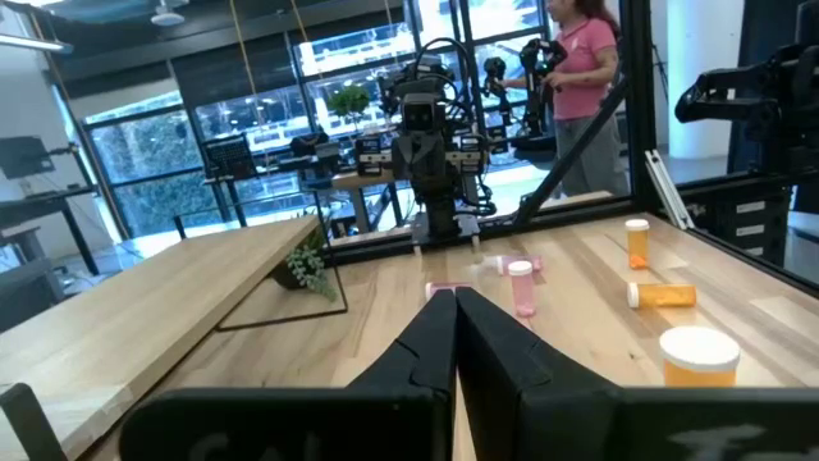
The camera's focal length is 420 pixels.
Input: How far into the scene is the pink bottle near column 521, row 269, counting from the camera, in cm? Roughly is fine.
Output: 47 centimeters
Input: Check: the white cap near column 700, row 350 lies to the left of the end effector?
Output: no
Input: How far past the fingertips, in the pointing direction, is the white cap near column 700, row 350, in cm? Roughly is fine.
Output: 13 centimeters
Input: Lateral offset, tool tip to the pink bottle near column 521, row 269, in cm? Roughly is fine.
Output: 11 centimeters right
Input: in gripper frame, up/down to the white cap near column 700, row 350, in cm? Roughly is fine.
Output: 11 centimeters down
